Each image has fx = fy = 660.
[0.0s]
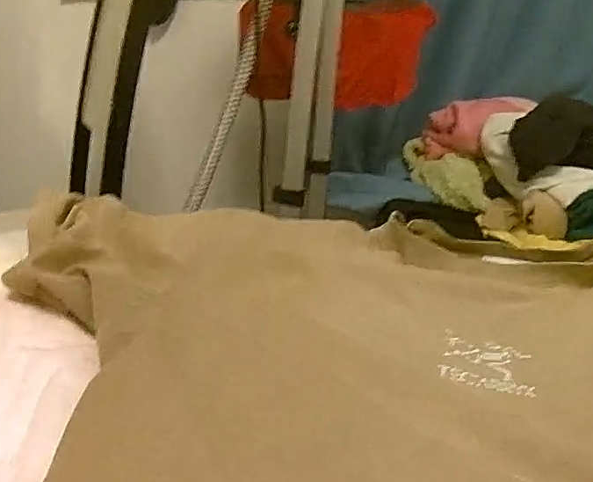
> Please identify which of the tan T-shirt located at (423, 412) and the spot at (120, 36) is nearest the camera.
the tan T-shirt located at (423, 412)
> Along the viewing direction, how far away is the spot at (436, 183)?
about 124.8cm
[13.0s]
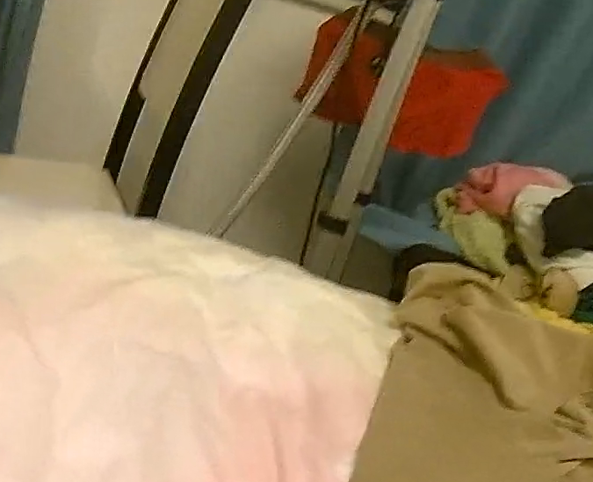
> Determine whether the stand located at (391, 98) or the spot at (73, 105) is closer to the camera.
the stand located at (391, 98)
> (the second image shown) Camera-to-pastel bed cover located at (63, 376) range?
about 37.1cm
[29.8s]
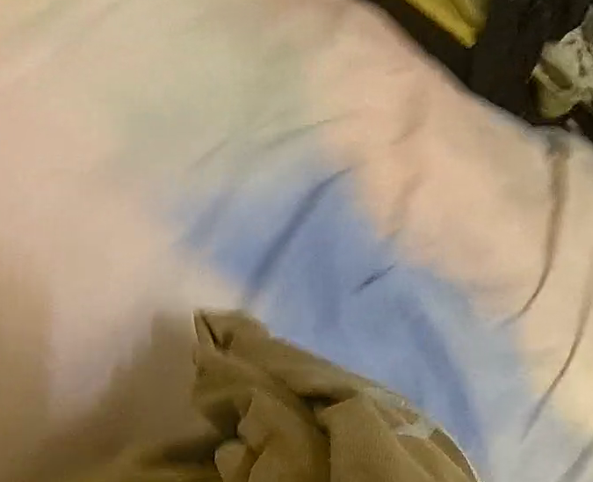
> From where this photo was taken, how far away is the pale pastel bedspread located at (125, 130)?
about 35.5cm
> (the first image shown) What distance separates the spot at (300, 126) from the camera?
about 99.2cm
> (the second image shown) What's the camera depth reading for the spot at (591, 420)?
about 44.6cm
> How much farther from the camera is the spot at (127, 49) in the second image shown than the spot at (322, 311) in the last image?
122.9cm
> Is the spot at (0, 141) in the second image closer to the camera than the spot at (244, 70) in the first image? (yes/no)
no
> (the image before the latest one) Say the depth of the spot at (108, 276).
about 46.9cm
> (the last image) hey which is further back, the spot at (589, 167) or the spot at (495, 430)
the spot at (589, 167)
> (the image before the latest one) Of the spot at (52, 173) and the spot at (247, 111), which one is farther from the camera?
the spot at (247, 111)
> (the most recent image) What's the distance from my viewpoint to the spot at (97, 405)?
about 27.9cm
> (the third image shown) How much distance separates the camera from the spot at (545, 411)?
about 48.7cm
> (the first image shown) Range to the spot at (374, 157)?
about 143.4cm
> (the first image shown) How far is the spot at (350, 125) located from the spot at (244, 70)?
about 42.2cm
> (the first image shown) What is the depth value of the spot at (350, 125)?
about 142.9cm
